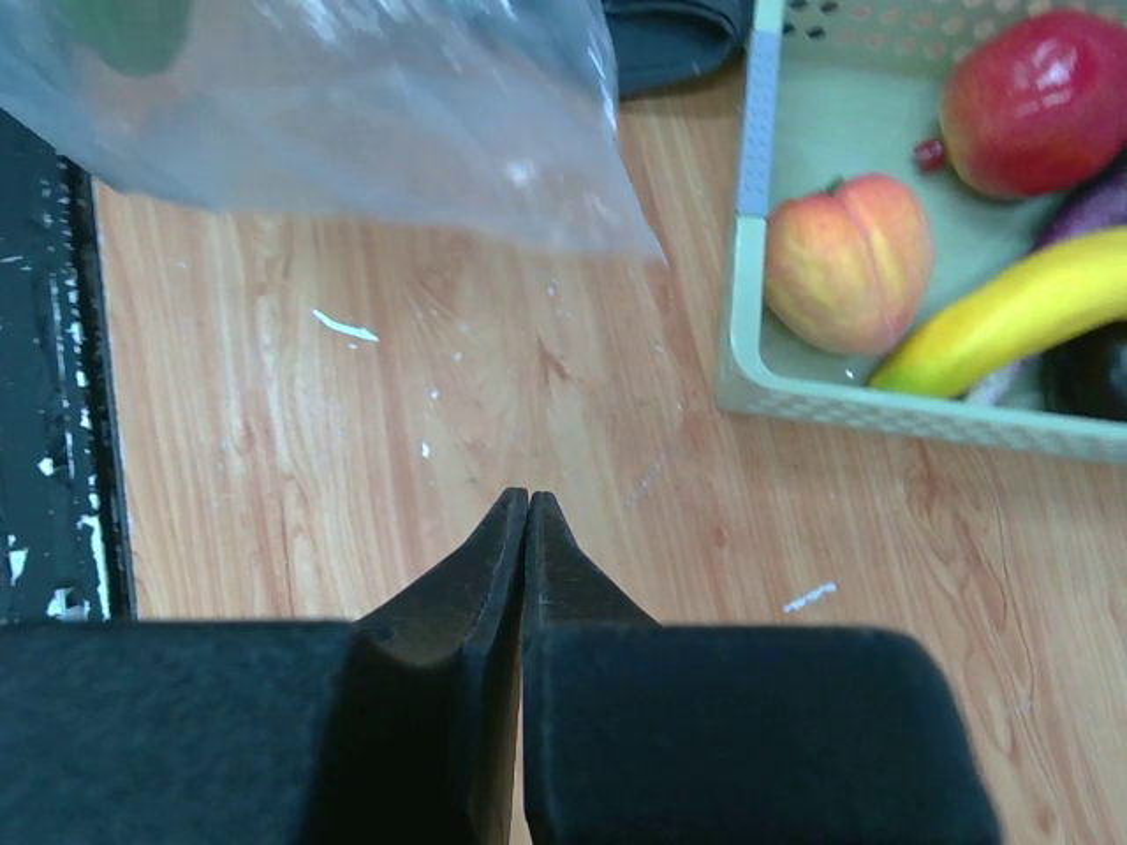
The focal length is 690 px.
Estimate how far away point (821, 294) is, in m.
0.273
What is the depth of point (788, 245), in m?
0.275
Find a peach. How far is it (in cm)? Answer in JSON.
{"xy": [851, 247], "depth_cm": 26.5}
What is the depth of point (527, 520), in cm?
12.4
